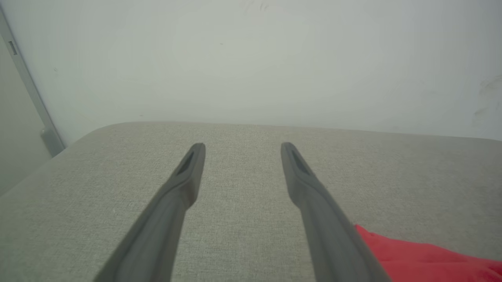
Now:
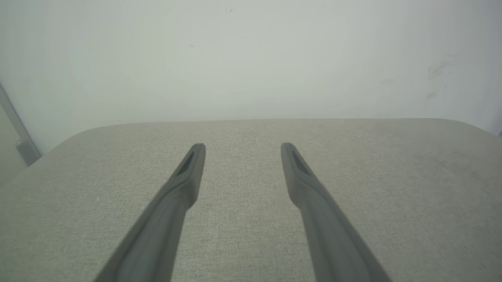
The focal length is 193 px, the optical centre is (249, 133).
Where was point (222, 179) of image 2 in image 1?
[251, 198]
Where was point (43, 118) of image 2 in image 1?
[68, 109]
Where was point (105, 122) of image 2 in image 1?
[127, 117]
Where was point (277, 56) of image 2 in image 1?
[312, 58]
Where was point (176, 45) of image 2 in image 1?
[205, 42]
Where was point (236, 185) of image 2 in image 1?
[267, 207]
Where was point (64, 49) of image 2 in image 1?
[92, 40]
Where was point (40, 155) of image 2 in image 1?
[64, 146]
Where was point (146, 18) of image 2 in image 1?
[176, 12]
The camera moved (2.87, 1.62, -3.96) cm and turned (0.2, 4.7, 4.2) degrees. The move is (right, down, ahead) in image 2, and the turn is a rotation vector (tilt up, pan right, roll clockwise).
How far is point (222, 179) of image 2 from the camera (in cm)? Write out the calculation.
In image 1: (251, 198)
Lens distortion: small
Corrected for the turn = (251, 198) rotated by (-0.2, -4.7, -4.2) degrees = (240, 199)
Disparity in y = 199 − 179 = 20 px
Pixels from centre = 199 − 133 = 66 px
Depth = (focal length × move down − pixels from centre × move ahead) ÷ disparity = (193 × 1.62 − 66 × (-3.96)) ÷ 20 = (312.66 − (-261.36)) ÷ 20 = 574.02 ÷ 20 = 28.7 cm
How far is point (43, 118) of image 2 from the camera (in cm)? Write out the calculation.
In image 1: (68, 109)
Lens distortion: too large to triangulate
Estimated depth ≈ 62.9 cm
